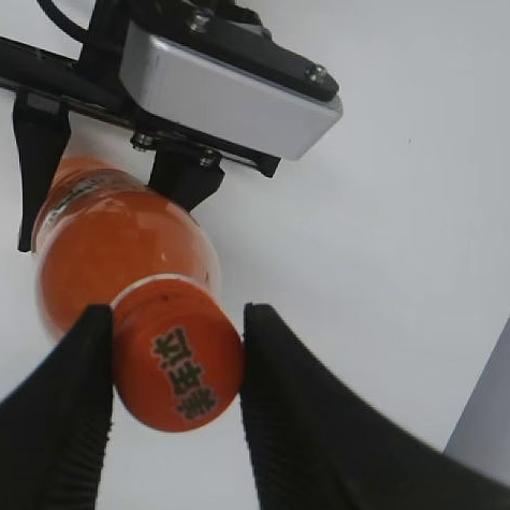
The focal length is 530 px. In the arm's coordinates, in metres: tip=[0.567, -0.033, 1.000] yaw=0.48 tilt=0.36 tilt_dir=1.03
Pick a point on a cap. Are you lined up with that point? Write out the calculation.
Cap: pixel (177, 367)
Where the gripper would land: (179, 348)
Offset right in the picture ≈ -0.004 m
Offset up in the picture ≈ 0.000 m
Picture right, in the arm's axes = (cos(yaw), sin(yaw)) = (cos(0.48), sin(0.48)) = (0.887, 0.462)
Picture up, in the arm's axes = (-sin(yaw), cos(yaw)) = (-0.462, 0.887)
Move = offset right * picture right + offset up * picture up = -0.004 * (0.887, 0.462) + 0.000 * (-0.462, 0.887) = (-0.004, -0.002) m
Goal = tip + move = (0.567, -0.033) + (-0.004, -0.002) = (0.563, -0.035) m
Length of the move = sqrt((-0.004)^2 + (-0.002)^2) = 0.004 m
Lined up (within 0.02 m)? 0.004 < 0.02, so yes
